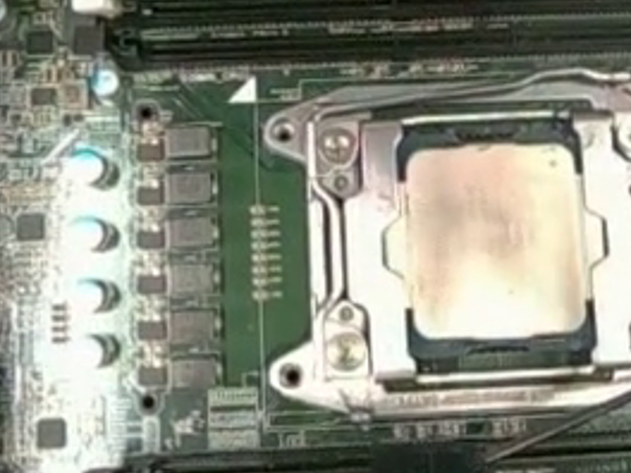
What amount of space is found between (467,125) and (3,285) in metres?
0.114

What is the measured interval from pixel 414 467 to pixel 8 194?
113 mm

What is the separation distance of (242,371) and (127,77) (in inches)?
2.94

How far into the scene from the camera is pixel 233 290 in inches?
8.81

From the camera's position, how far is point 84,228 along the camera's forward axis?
218mm

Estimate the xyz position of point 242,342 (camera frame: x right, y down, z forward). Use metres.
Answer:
(-0.016, 0.024, 0.223)

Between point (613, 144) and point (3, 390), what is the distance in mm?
152

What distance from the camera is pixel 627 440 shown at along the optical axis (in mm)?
217

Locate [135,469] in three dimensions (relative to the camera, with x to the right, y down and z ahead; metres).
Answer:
(-0.039, 0.050, 0.215)

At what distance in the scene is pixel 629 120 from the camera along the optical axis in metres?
0.219

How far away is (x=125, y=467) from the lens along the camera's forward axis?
22.1 centimetres

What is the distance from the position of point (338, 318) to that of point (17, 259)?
76 millimetres

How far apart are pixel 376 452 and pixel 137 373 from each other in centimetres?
5.7

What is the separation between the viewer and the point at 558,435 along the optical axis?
218 millimetres

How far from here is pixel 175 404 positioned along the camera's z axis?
223 mm

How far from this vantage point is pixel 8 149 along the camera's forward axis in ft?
0.746

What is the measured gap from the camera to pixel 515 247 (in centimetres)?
21.5

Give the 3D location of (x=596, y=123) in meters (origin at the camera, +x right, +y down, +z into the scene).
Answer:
(0.066, -0.027, 0.219)
